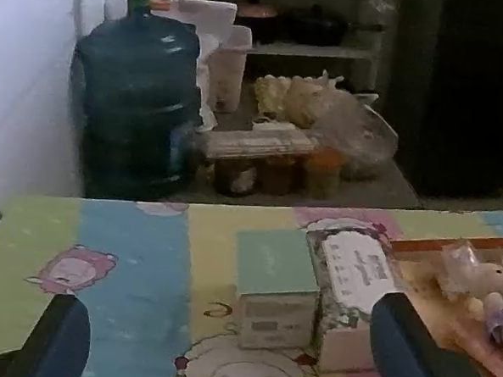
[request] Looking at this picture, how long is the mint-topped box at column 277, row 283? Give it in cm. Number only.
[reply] 10.6
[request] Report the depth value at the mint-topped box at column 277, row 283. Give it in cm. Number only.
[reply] 41.6
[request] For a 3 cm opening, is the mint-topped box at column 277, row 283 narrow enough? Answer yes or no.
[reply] No.
